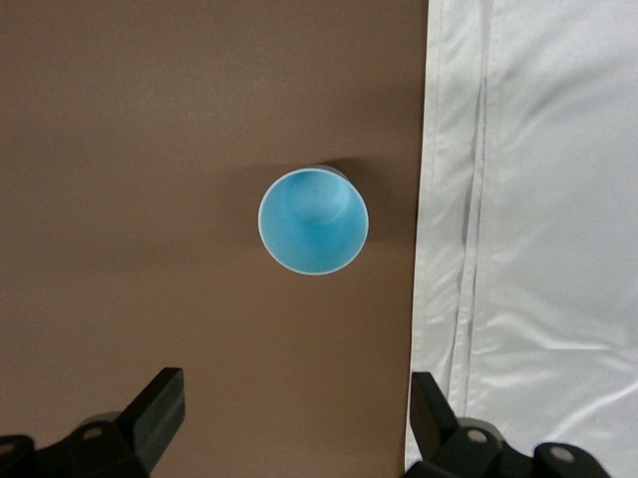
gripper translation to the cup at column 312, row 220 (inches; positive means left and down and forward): 0, -3, 7
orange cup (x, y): Not in view.
